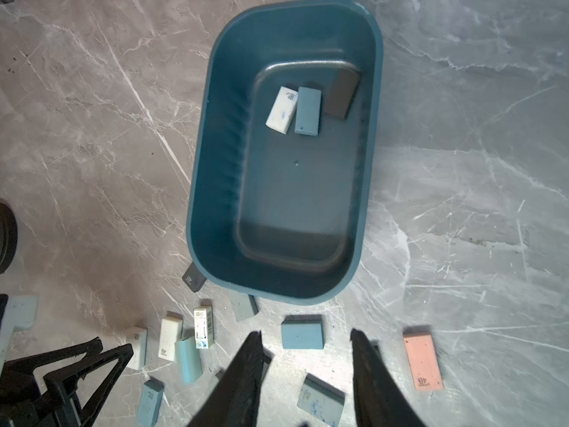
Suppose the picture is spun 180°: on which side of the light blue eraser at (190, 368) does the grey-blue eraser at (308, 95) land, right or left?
Left.
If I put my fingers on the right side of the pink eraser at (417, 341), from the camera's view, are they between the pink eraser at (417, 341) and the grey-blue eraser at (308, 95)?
No.
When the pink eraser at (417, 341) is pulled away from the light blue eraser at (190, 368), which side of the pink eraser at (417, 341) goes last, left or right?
Left.
